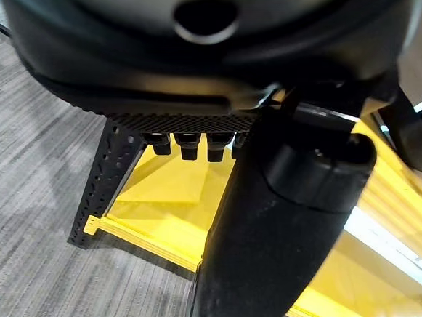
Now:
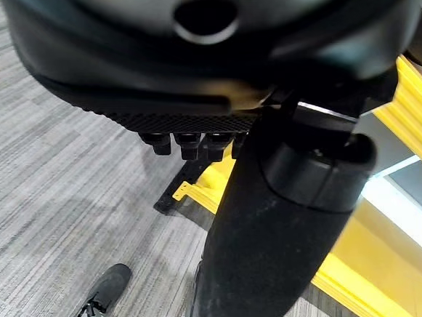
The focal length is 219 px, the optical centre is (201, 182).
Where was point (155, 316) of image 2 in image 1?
out of view
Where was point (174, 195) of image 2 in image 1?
[85, 230]
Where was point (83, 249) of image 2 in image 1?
out of view
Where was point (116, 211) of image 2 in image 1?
[13, 257]
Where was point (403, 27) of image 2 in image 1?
on the gripper
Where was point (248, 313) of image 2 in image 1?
on the gripper
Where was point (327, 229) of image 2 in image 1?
on the gripper
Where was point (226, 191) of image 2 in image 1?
on the gripper
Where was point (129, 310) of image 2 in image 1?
out of view
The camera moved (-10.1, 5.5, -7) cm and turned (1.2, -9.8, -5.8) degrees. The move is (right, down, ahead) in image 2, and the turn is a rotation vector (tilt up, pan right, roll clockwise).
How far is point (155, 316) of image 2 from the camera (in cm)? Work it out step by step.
Same point in image 1: out of view, so can't triangulate
Estimated depth ≈ 55.0 cm
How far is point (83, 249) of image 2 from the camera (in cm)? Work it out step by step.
Same point in image 1: out of view, so can't triangulate
Estimated depth ≈ 54.3 cm
